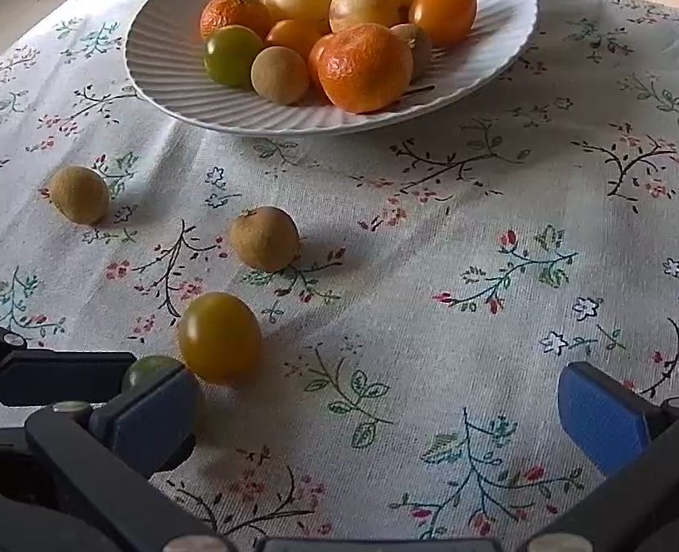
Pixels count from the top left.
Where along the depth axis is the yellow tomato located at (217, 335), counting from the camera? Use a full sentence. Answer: The range from the camera to the yellow tomato located at (217, 335) is 0.196 m.
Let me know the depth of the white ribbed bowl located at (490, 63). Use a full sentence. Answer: The distance from the camera to the white ribbed bowl located at (490, 63) is 0.243 m.
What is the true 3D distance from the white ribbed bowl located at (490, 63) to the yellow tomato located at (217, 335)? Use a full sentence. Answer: Measured point to point, the white ribbed bowl located at (490, 63) and the yellow tomato located at (217, 335) are 0.156 m apart.
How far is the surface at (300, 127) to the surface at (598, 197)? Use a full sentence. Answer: The surface at (300, 127) and the surface at (598, 197) are 0.120 m apart.
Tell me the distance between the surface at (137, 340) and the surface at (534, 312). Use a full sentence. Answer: Measured in 3D, the distance from the surface at (137, 340) to the surface at (534, 312) is 0.143 m.
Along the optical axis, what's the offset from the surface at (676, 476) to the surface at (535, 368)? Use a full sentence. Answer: In this image, the surface at (535, 368) is behind the surface at (676, 476) by roughly 0.123 m.
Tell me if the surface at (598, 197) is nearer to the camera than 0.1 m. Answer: no
